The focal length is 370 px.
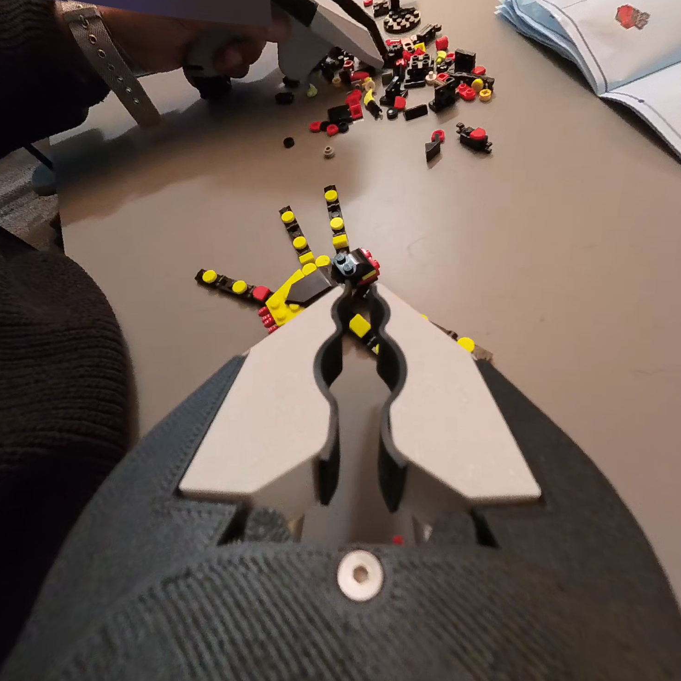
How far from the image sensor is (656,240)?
0.171 metres

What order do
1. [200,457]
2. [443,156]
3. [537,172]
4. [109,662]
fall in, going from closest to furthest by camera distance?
[109,662]
[200,457]
[537,172]
[443,156]

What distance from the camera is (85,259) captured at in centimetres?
26.9

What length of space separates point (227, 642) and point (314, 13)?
0.315m

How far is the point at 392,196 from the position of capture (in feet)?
0.737

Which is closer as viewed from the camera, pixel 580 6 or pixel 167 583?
pixel 167 583

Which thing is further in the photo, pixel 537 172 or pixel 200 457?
pixel 537 172

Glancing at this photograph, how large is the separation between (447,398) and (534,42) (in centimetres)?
31.3

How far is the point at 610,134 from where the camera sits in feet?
0.667

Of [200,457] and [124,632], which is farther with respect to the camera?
[200,457]

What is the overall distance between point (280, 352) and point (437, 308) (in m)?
0.112

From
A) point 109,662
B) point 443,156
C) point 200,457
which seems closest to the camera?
point 109,662

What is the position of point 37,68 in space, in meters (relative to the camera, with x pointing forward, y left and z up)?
(0.266, 0.213, 0.193)

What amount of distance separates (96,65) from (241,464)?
319mm

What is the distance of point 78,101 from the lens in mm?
296

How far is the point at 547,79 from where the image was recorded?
234 mm

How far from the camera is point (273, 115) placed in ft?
0.950

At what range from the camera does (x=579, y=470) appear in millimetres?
67

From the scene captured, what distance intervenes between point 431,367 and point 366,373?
0.303 ft

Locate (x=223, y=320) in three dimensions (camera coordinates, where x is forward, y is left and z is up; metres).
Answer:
(0.217, 0.066, 0.013)

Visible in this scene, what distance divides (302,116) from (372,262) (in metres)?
0.170

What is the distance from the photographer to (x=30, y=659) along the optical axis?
0.050m

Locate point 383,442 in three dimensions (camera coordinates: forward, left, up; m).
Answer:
(0.077, -0.009, -0.021)
